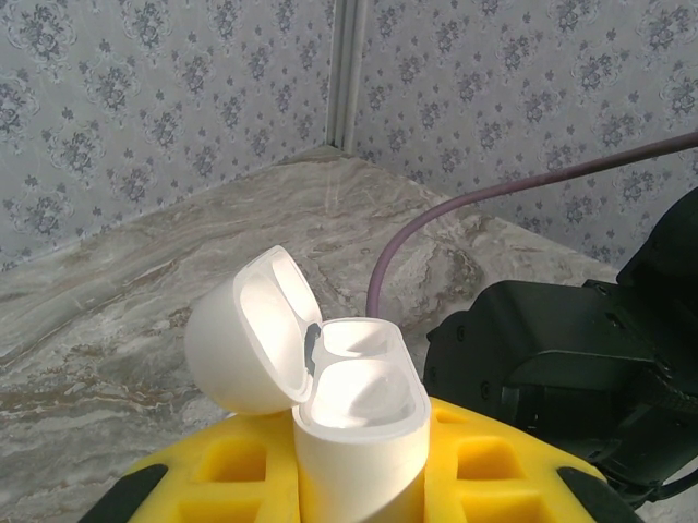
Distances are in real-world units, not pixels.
Straight-line distance, the spot at pixel x=263, y=22 to the spot at pixel x=546, y=224? Roughly is fine. Spell it out.
Fifty-six centimetres.
Where along the depth axis is the white charging case at x=354, y=425, counting from the camera? Roughly is fine. Spell it out.
Six centimetres.
Which is further off, the spot at pixel x=104, y=438 or the spot at pixel x=364, y=46?
The spot at pixel x=364, y=46.
what is distance of the spot at pixel x=546, y=224 to the camera
Roughly is fine. Spell it out.
Seventy-two centimetres.
How much distance separates the camera from the spot at pixel x=395, y=424? Roughly is fine. Spell it out.
Six centimetres.
The spot at pixel x=263, y=22 and the spot at pixel x=374, y=379: which is further from the camera?
The spot at pixel x=263, y=22.
how far away is the spot at pixel x=641, y=109 from the white charging case at x=354, y=425
Roughly is fine. Spell it out.
Sixty-eight centimetres.
What's the distance to the spot at pixel x=641, y=109 from the camera position? Roughly is fine. Spell it out.
Fifty-seven centimetres.
